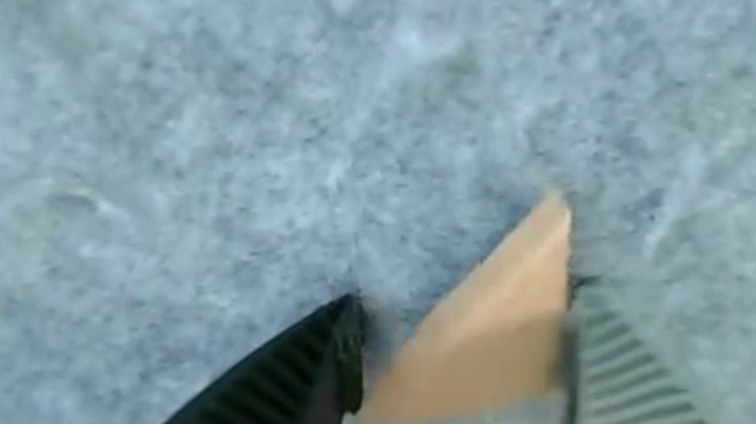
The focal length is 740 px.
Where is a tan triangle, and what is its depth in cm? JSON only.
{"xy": [479, 330], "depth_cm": 11.1}
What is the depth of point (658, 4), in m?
0.098
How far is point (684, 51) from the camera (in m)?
0.101
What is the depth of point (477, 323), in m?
0.111
